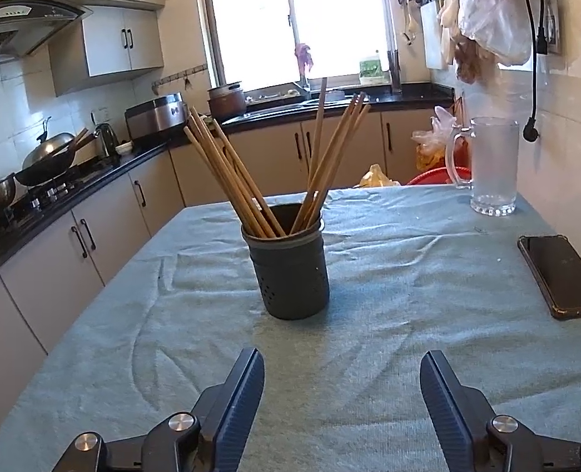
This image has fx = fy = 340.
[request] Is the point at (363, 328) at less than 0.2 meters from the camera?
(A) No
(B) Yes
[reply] A
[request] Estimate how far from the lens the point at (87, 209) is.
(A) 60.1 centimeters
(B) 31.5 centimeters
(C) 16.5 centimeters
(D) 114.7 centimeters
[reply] D
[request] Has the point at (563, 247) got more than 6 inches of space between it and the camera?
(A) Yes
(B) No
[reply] A
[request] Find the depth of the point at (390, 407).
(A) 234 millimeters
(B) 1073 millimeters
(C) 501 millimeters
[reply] A
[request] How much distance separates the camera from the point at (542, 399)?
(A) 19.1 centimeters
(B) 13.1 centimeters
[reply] A
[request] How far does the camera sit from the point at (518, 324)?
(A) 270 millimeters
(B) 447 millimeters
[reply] A
